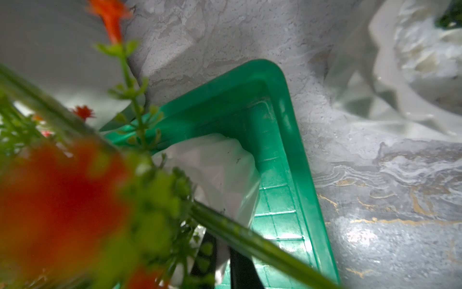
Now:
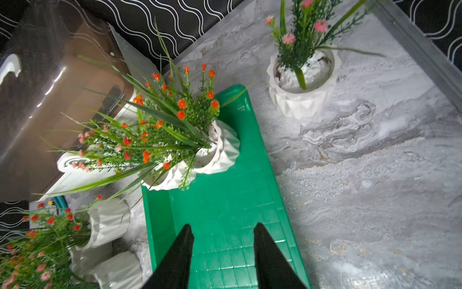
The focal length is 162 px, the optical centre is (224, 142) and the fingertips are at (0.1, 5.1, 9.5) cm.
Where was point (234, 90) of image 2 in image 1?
[250, 79]
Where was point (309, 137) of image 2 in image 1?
[395, 169]
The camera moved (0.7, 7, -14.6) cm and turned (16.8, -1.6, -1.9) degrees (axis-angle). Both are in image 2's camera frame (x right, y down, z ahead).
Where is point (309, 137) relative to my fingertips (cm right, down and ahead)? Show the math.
In image 1: (395, 169)
Lens distortion: small
Corrected for the turn = (395, 169) rotated by (-16.8, 1.6, 1.9) degrees = (422, 231)
Disparity in x = 422 - 309 = 113 px
Pixels from centre = 422 - 224 = 198 px
Depth = (focal length * move right - pixels from centre * move ahead) / disparity = (162 * 0.7 - 198 * (-14.6)) / 113 = (113.4 - (-2890.8)) / 113 = 3004.2 / 113 = 26.6 cm
Right of the camera = (x - centre x) * depth / focal length = (309 - 224) * 26.6 / 162 = 14.0 cm
Down from the camera = (y - centre y) * depth / focal length = (137 - 142) * 26.6 / 162 = -0.8 cm
From the fingertips = (right, down, depth) - fingertips = (14.0, -0.8, 26.6) - (0.1, 5.1, 9.5) = (13.9, -5.9, 17.1) cm
Between the fingers? no
